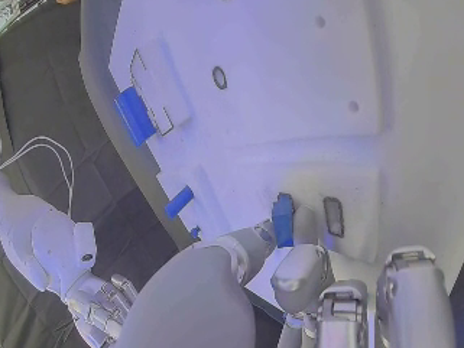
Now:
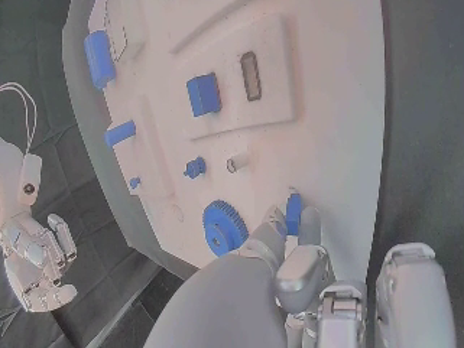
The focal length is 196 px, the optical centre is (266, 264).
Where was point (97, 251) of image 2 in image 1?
[147, 252]
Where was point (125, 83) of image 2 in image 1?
[171, 142]
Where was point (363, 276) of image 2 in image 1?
out of view
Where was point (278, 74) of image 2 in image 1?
[364, 228]
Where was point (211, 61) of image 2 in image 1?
[286, 180]
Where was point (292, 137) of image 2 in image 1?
[368, 265]
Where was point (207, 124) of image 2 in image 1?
hidden
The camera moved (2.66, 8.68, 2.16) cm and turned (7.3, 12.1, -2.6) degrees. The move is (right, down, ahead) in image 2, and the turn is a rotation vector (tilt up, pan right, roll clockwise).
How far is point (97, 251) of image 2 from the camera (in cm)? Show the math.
Match in image 1: (147, 252)
Lens distortion: too large to triangulate
Estimated depth ≈ 86.5 cm
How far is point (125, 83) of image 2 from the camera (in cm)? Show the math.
Match in image 1: (171, 142)
Lens distortion: too large to triangulate
Estimated depth ≈ 17.3 cm
